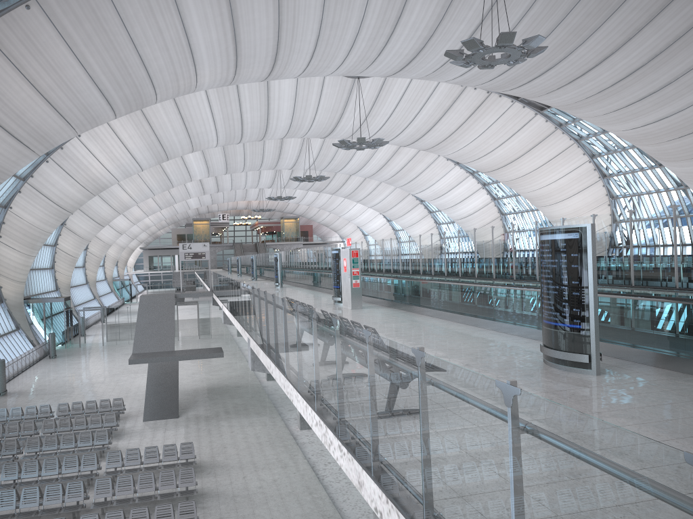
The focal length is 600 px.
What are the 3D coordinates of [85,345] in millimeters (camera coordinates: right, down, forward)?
(-21479, 7104, 49411)

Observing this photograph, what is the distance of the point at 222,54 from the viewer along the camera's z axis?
2767 cm

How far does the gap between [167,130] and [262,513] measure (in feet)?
109

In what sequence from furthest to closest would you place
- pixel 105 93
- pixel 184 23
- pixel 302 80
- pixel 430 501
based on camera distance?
pixel 302 80 > pixel 105 93 > pixel 184 23 > pixel 430 501

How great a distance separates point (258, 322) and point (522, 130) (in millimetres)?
42415

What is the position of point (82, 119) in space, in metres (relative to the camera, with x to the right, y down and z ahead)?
(-12.19, -6.49, 27.75)

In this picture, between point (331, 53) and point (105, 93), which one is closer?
point (105, 93)

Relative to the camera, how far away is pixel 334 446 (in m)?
5.45

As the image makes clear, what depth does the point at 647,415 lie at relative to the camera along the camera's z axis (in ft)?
18.4

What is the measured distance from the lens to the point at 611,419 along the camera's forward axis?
5.52 m

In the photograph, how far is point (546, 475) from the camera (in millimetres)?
2155

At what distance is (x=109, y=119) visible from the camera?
97.8 feet

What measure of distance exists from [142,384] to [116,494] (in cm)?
1736

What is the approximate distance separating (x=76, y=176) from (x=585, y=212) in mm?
42055

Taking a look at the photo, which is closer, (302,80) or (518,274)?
(518,274)

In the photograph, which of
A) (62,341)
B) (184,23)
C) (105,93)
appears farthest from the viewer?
(62,341)

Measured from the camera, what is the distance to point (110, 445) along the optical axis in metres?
21.8

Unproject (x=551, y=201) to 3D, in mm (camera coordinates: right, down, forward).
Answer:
(18711, -5333, 54672)

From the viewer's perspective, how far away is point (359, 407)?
4551 millimetres

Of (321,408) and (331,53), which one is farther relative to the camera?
(331,53)

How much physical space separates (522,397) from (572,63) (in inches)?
1331

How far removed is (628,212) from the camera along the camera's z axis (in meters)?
10.4

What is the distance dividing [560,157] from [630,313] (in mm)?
45261
